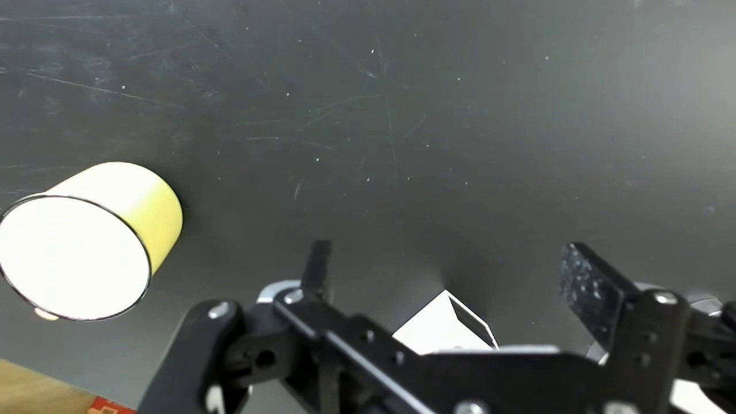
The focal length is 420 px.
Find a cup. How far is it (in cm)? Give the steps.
Position in the image: (90, 232)
Edge pixels: (64, 181), (123, 311)
Size in the image = √((123 - 64)² + (311 - 181)²) = 143 px
Real size ≈ 9.5 cm
Distance from the camera = focal length × real size / size in the image = 420 × 9.5 / 143 = 27.9 cm
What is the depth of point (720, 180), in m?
0.38
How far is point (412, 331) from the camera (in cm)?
41.0
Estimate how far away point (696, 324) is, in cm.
11.2
